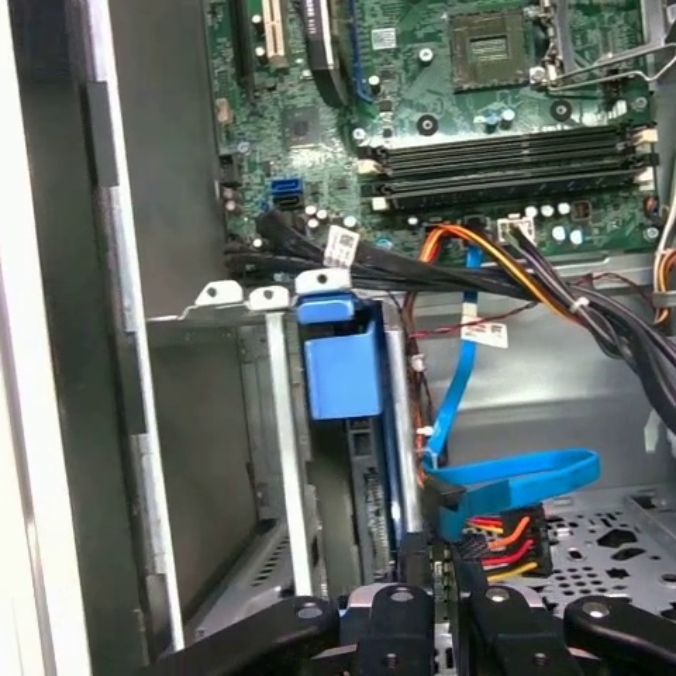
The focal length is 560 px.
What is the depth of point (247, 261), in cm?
28.0
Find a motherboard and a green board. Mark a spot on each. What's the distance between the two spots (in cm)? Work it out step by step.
Motherboard: pixel (380, 119), depth ~ 31.4 cm
Green board: pixel (283, 134), depth ~ 31.6 cm
Difference across the image ~ 5.6 cm
Depth difference = 31.6 - 31.4 = 0.2 cm
Straight-line distance = sqrt(difference across the image**2 + depth difference**2) = sqrt(5.6**2 + 0.2**2) = 5.6 cm
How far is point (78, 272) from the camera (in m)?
0.164
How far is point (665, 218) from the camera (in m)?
0.308
